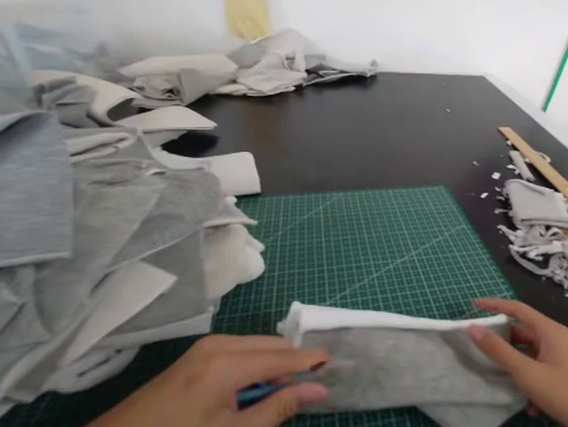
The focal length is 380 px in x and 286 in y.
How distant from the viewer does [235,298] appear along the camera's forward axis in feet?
1.50

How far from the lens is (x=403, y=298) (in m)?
0.42

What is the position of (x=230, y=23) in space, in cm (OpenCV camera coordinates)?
(-17.1, -70.4, 104.2)

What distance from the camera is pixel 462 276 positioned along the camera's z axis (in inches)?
16.92

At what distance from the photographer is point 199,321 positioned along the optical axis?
398mm

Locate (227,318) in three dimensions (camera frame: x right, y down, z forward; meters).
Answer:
(-0.043, 0.121, 0.441)

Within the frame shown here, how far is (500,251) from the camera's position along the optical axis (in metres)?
0.45

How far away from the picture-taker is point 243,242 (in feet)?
1.40

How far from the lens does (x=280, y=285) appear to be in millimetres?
461

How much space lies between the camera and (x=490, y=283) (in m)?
0.42

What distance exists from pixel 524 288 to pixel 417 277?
0.397ft

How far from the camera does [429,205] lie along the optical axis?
0.54 meters

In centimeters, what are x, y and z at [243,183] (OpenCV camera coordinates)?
(-5.2, -5.7, 57.9)

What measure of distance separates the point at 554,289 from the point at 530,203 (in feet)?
0.51
